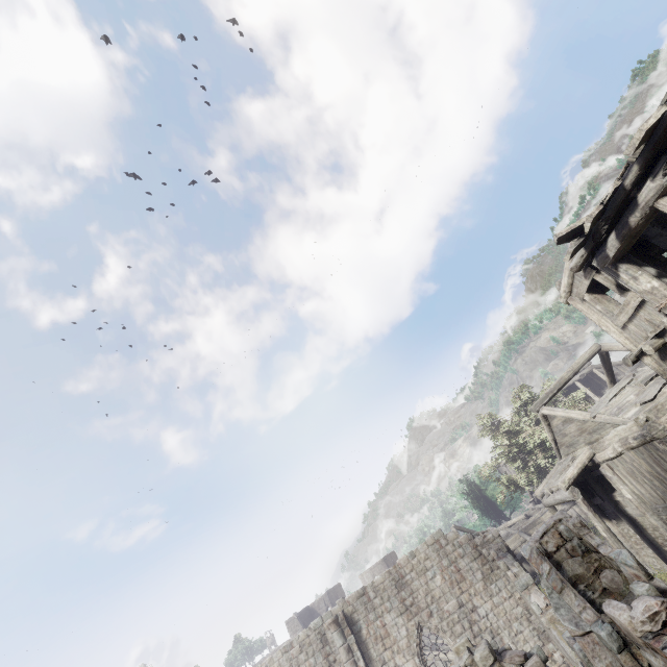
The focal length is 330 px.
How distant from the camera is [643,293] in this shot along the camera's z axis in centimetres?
843

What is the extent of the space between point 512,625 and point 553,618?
4.57 m

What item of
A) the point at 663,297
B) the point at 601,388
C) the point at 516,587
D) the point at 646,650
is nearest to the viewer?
the point at 646,650

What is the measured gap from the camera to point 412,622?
17.8 metres

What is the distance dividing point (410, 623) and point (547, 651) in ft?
21.2

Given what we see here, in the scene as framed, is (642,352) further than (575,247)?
Yes

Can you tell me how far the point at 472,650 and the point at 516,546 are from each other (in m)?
24.1

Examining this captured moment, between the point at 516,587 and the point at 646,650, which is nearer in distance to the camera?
the point at 646,650

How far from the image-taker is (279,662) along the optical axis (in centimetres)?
1841

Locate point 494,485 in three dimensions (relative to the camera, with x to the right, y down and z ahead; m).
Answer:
(21.65, 20.39, 44.84)

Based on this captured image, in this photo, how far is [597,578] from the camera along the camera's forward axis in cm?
628

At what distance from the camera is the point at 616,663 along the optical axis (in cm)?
540

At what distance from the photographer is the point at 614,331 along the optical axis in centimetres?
1014

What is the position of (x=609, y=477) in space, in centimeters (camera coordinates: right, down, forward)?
(1260, 660, 1524)

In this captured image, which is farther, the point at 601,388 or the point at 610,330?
the point at 601,388

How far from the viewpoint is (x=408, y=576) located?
18.8m

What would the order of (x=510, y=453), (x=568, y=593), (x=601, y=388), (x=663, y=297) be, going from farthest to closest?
(x=601, y=388) > (x=510, y=453) > (x=663, y=297) > (x=568, y=593)

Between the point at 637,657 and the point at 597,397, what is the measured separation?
114 ft

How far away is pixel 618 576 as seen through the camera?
20.0 ft

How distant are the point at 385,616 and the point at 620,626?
55.9 feet

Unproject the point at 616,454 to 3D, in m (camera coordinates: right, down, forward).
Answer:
(12.01, 5.15, 14.16)

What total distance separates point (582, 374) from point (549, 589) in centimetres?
3475

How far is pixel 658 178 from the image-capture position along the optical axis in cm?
678
